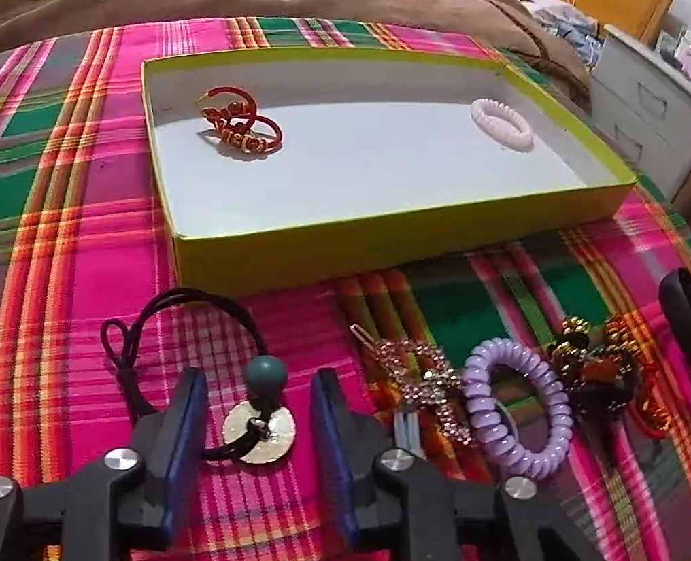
What is the distance between the camera and the spot at pixel (435, 463)? -> 0.123 metres
Would you say the spot at pixel (590, 64) sits under 0.5 metres away from the camera? Yes or no? -> No
What's the camera's distance to the spot at pixel (279, 523)? -> 0.102 metres
The spot at pixel (97, 221) is how far from the camera? -> 0.153 metres
